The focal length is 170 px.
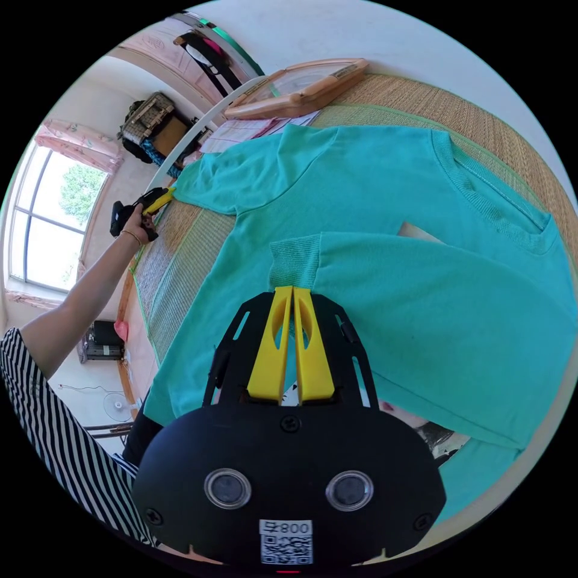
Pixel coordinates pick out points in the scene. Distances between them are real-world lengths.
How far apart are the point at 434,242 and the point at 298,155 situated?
0.277 m

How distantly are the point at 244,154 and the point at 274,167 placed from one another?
14.1 centimetres

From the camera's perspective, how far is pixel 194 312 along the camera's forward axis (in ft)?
1.018

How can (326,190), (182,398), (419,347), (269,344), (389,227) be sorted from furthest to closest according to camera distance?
(182,398), (326,190), (389,227), (419,347), (269,344)

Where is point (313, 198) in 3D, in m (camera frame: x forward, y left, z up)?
(0.231, -0.034, 0.145)

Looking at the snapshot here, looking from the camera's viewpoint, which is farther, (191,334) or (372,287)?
(191,334)

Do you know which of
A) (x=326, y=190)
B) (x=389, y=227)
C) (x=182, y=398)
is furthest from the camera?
(x=182, y=398)

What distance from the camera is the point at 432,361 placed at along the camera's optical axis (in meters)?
0.136

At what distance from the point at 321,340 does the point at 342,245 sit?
142mm

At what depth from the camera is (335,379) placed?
6.4 cm

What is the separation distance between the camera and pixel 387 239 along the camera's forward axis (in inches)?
6.81

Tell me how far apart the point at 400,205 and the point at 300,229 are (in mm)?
147

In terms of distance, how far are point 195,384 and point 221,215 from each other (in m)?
0.374

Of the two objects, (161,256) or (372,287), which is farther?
(161,256)

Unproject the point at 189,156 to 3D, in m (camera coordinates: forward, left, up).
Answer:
(1.308, 1.136, 1.548)

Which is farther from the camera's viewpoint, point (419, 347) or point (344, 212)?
point (344, 212)

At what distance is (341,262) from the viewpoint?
0.621 feet

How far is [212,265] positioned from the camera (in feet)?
1.056

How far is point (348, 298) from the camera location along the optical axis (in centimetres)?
18.2

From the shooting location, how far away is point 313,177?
9.29 inches

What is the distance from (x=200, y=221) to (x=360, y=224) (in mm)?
385

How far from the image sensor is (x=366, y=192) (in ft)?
0.660

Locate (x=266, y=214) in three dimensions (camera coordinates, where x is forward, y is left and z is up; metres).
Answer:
(0.264, 0.042, 0.135)
